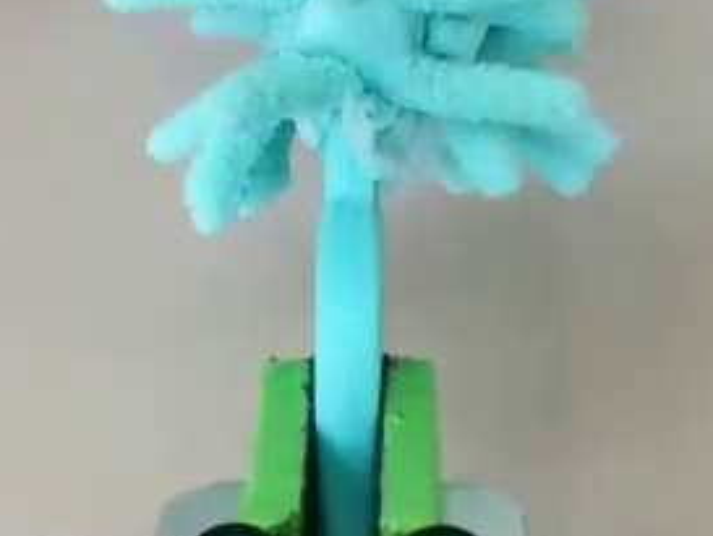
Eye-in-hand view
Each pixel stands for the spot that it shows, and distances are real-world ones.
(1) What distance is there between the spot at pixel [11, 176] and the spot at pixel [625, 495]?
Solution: 12.4 inches.
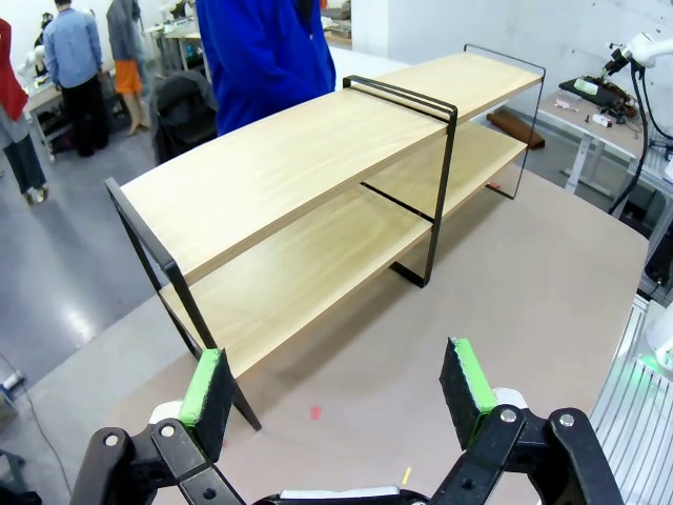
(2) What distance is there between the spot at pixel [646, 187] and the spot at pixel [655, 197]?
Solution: 4.7 inches.
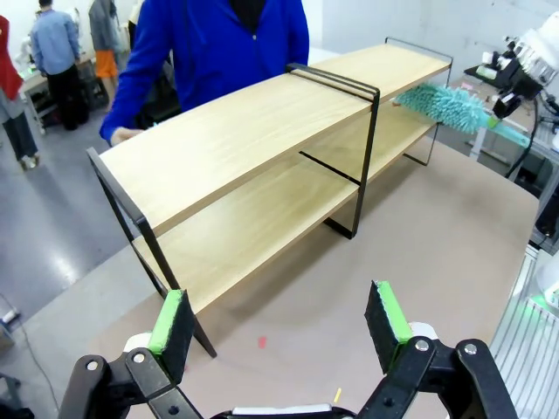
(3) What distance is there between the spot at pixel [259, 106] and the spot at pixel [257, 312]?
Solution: 15.0 inches.
